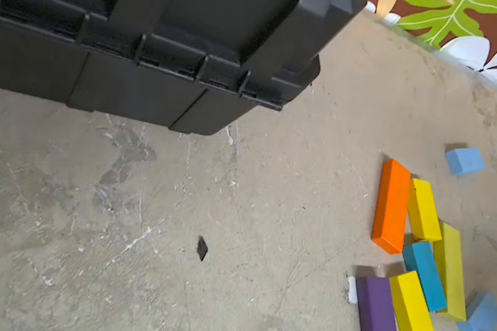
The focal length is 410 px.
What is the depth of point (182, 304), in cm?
26.9
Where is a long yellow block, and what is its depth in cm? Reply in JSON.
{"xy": [424, 213], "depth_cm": 43.4}
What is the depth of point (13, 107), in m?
0.252
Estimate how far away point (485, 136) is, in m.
0.618
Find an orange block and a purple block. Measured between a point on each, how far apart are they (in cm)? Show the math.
Orange block: at (395, 177), depth ~ 42.9 cm
Purple block: at (375, 297), depth ~ 35.0 cm
Difference in the image plane ~ 9.5 cm
Depth difference = 42.9 - 35.0 = 7.9 cm
Distance = sqrt(difference in the image plane**2 + depth difference**2) = sqrt(9.5**2 + 7.9**2) = 12.4 cm
